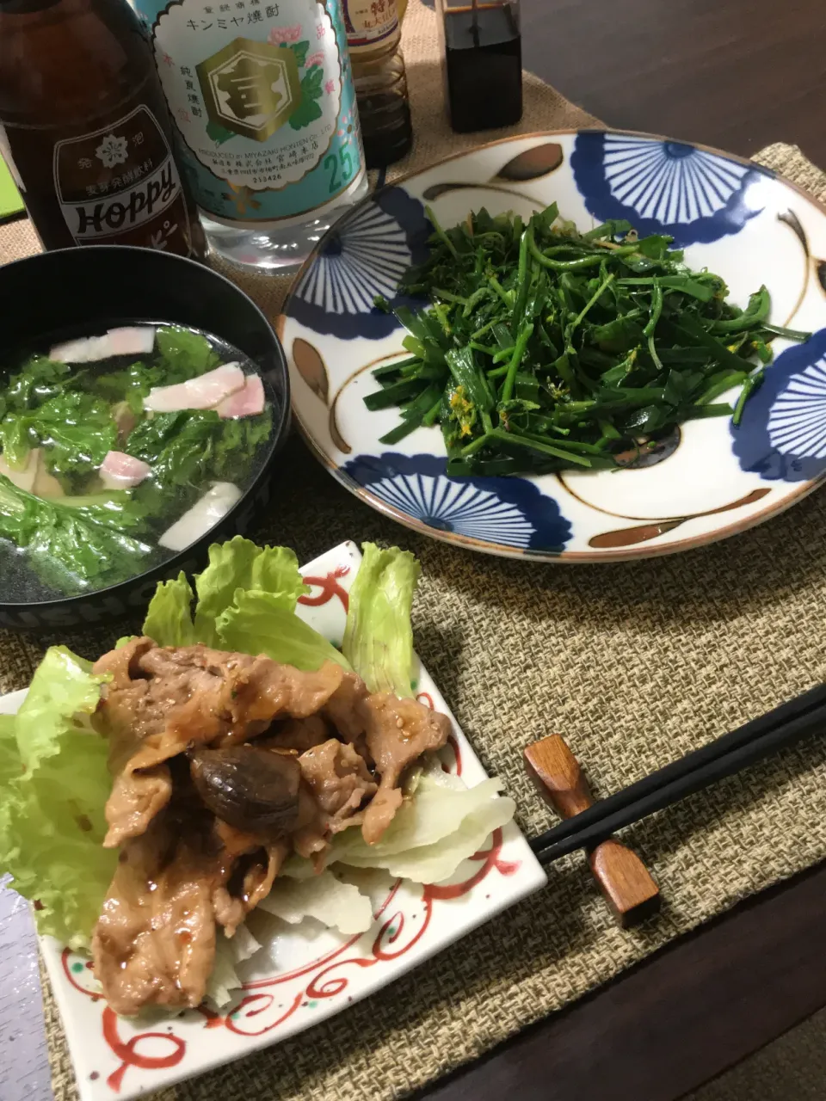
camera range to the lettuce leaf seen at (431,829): 34.1 centimeters
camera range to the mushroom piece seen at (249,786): 32.7 centimeters
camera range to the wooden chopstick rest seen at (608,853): 35.4 centimeters
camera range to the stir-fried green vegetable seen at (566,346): 45.6 centimeters
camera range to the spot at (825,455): 40.9 centimeters
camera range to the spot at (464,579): 42.6 centimeters
